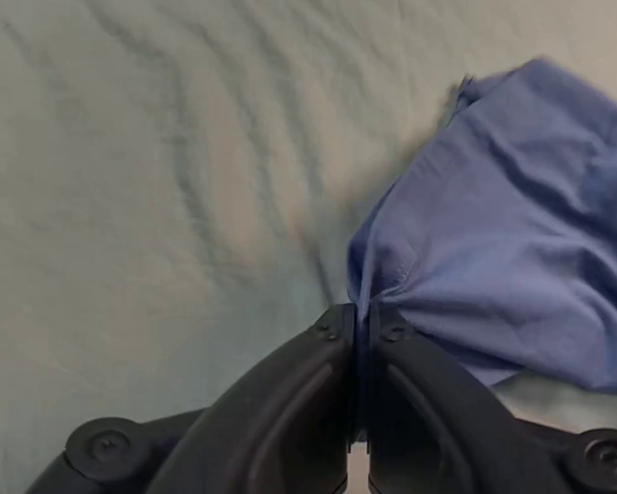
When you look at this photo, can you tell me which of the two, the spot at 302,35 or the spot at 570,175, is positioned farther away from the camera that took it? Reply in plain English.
I'd go with the spot at 302,35.
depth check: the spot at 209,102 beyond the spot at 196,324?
Yes
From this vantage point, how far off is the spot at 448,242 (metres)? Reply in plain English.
Depth: 0.160 m.
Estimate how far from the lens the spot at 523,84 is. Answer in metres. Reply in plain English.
Somewhere near 0.201 m.
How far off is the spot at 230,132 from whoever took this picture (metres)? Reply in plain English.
Close to 0.187 m.
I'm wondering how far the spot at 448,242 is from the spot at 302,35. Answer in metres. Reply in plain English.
Straight line: 0.171 m.
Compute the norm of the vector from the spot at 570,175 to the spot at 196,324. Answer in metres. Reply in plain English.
roughly 0.230 m
